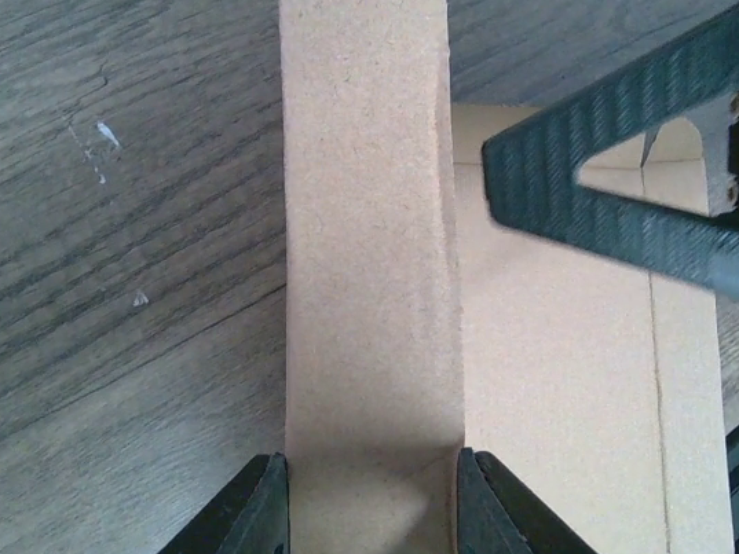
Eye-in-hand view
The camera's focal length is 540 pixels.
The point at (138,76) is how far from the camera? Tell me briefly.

It's roughly 20.8 cm from the lens.

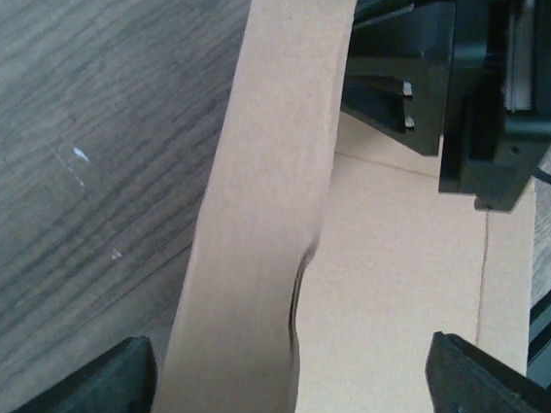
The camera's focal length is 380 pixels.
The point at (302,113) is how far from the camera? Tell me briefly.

It's roughly 9.9 cm from the lens.

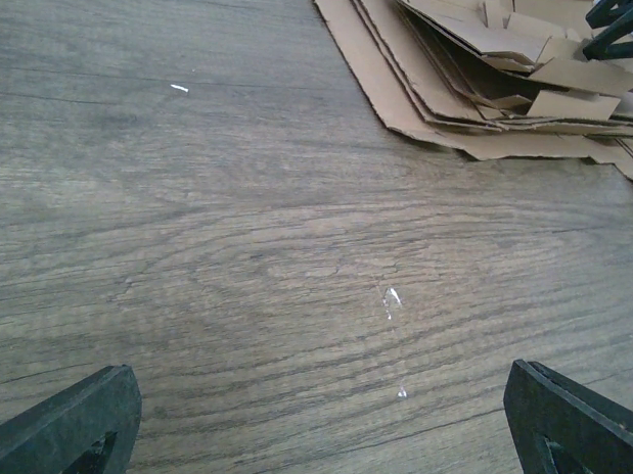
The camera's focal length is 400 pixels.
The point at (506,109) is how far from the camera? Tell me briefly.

It's roughly 41.9 cm from the lens.

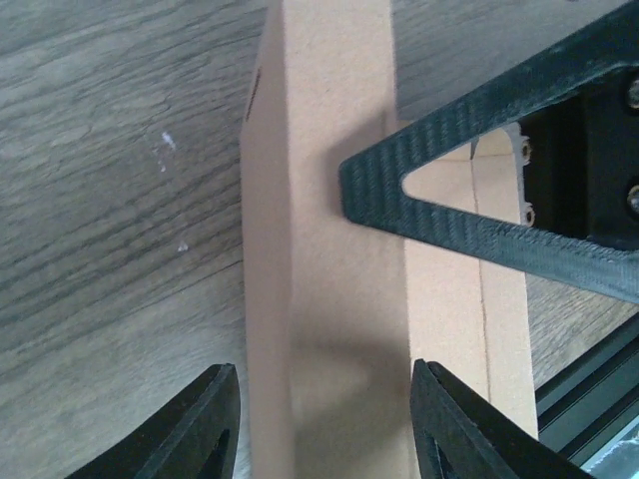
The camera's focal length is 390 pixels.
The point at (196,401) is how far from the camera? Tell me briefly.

It's roughly 7.1 cm from the lens.

